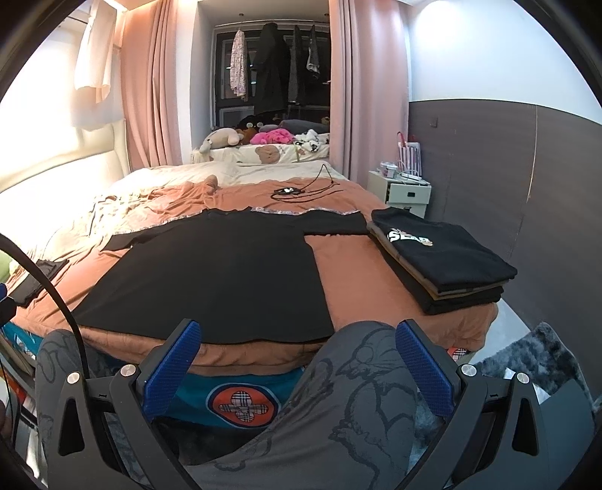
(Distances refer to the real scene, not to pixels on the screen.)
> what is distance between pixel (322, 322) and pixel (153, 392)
30.2 cm
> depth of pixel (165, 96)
133.2 cm
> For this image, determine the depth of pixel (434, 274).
34.1 cm
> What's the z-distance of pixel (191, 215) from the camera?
78.2 cm
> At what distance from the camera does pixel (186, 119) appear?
151.9 cm
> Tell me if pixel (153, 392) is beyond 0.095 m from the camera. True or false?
false
